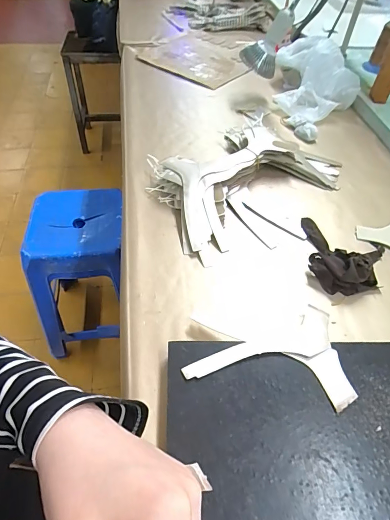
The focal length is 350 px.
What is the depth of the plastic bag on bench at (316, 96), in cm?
75.6
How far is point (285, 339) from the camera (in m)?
0.369
